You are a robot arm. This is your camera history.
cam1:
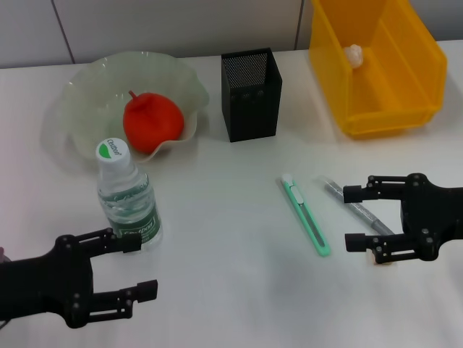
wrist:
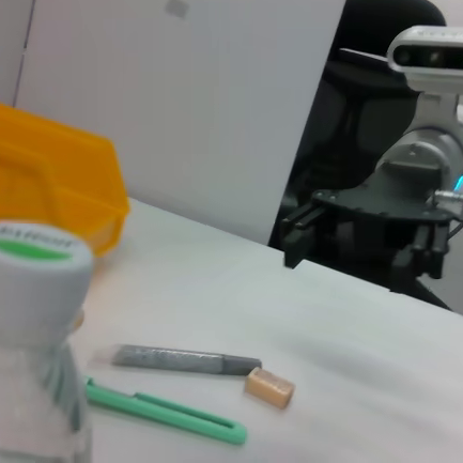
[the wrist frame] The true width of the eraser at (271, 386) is 0.02 m.
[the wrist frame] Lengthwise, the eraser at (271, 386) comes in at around 0.03 m.
